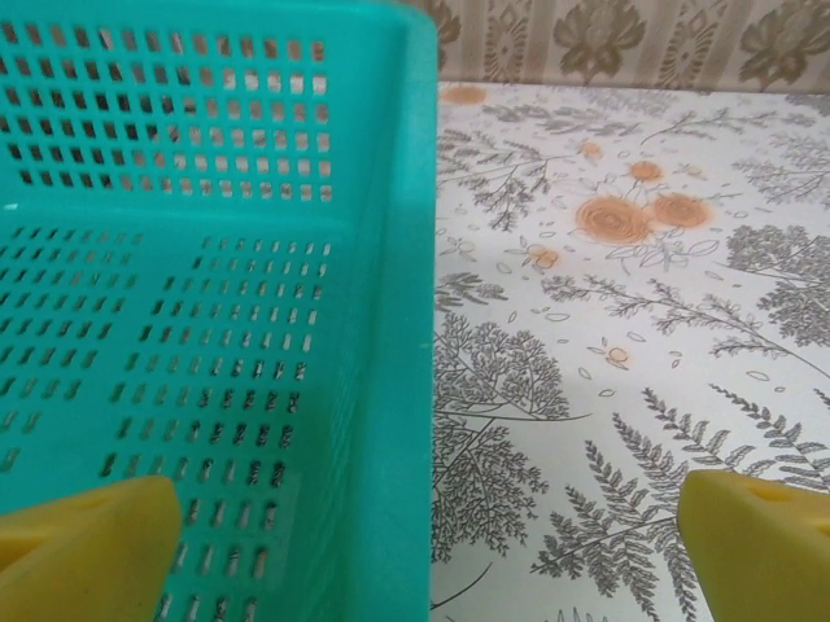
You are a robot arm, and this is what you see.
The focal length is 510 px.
For the fingers to point straight at the teal basket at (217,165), how much horizontal and vertical travel is needed? In millimetres, please. -> 108 mm to the left, then 26 mm up
Question for the scene: gripper goes 150 mm ahead in its facing direction — is the teal basket still beyond it? -> Yes
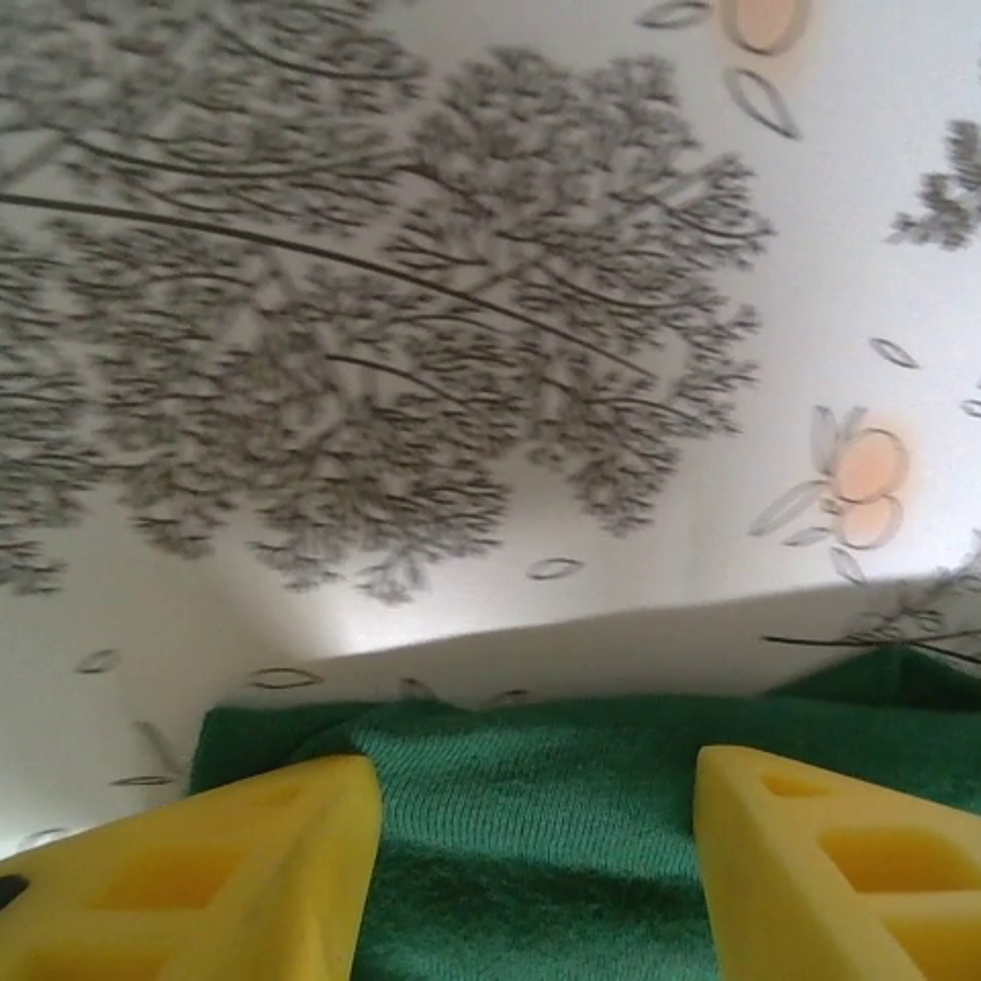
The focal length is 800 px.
For the fingers to point straight at the cloth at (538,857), how much horizontal and vertical travel is needed? In millimetres, please. -> 1 mm to the right, then 8 mm down
